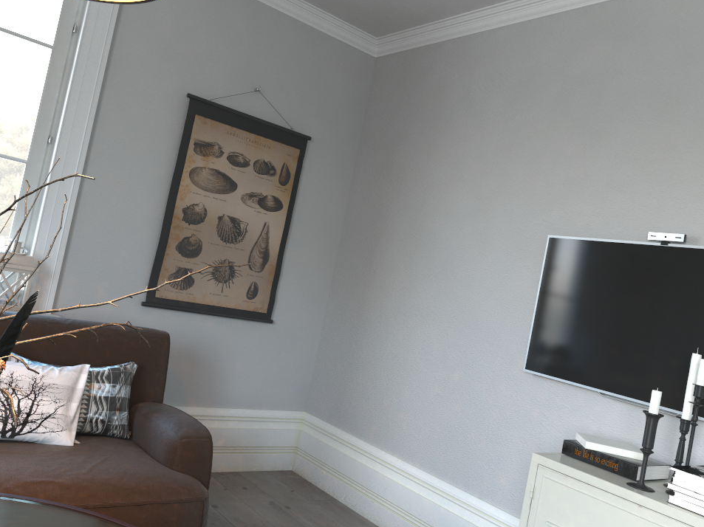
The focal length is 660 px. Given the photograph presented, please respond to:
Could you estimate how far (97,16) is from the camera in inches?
124

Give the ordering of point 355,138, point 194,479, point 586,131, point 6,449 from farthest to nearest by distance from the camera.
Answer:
1. point 355,138
2. point 586,131
3. point 194,479
4. point 6,449

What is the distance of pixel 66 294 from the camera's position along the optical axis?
321cm

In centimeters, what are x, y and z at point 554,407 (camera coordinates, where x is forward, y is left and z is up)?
(275, -85, -60)

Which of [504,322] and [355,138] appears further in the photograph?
[355,138]

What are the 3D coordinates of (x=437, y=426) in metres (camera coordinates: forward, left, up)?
(3.24, -0.42, -0.80)

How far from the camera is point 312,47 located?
12.8ft

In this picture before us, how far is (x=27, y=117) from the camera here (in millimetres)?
3070

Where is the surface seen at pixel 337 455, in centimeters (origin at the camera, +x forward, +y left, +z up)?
(374, 8, -109)

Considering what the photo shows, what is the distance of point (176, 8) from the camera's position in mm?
3390

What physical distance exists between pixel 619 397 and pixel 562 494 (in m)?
0.58

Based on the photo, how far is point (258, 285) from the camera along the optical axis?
12.5 ft

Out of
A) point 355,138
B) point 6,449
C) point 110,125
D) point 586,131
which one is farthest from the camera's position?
point 355,138

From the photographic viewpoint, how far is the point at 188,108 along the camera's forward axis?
343 cm

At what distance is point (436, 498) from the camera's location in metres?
3.14

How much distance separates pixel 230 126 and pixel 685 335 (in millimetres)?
2455

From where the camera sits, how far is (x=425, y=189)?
11.9 ft

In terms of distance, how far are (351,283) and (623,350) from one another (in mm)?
1821

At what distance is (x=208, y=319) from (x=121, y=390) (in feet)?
3.53

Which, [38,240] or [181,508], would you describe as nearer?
[181,508]

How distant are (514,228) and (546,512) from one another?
1.37m

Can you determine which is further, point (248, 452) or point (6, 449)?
point (248, 452)

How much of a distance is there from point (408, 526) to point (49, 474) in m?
1.80
